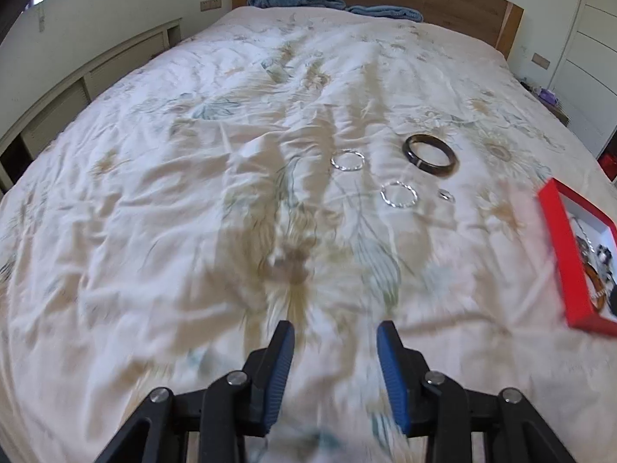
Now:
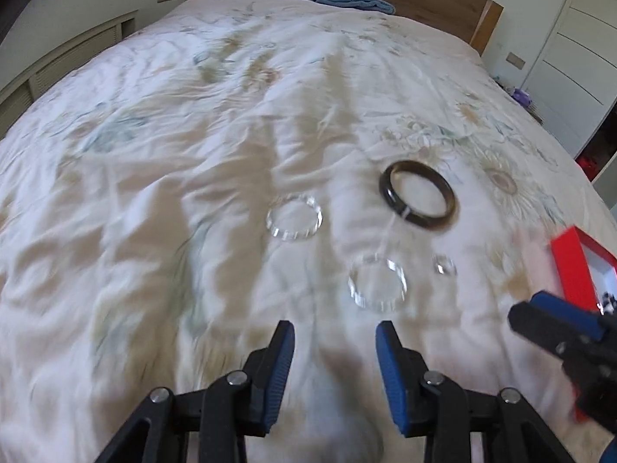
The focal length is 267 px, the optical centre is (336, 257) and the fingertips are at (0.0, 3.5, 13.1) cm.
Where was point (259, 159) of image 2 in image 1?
[325, 128]
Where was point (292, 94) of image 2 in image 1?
[342, 91]
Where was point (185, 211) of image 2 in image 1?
[283, 151]
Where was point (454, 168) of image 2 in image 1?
[457, 140]
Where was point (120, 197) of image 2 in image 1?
[232, 145]
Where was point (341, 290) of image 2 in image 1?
[376, 197]
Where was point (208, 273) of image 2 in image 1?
[298, 181]
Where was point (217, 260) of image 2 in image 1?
[304, 175]
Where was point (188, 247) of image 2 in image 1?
[285, 169]
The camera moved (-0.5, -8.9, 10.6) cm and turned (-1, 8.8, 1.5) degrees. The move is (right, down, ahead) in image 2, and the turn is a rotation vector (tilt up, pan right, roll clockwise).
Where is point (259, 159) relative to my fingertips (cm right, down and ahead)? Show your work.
Same point in image 1: (325, 128)
Lens distortion: too large to triangulate
Depth: about 19.0 cm
Right of the camera: about -5.9 cm
Down from the camera: about -7.6 cm
Offset = (right, down, depth) - fingertips = (-5.9, -7.6, 19.0) - (0.0, 3.5, 13.1) = (-5.9, -11.1, 5.9) cm
Between the fingers? no
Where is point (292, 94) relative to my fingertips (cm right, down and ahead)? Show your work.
Same point in image 1: (342, 91)
Lens distortion: too large to triangulate
Depth: about 23.4 cm
Right of the camera: about -4.5 cm
Down from the camera: about -16.8 cm
Offset = (right, down, depth) - fingertips = (-4.5, -16.8, 23.4) - (0.0, 3.5, 13.1) = (-4.5, -20.3, 10.3) cm
Between the fingers? no
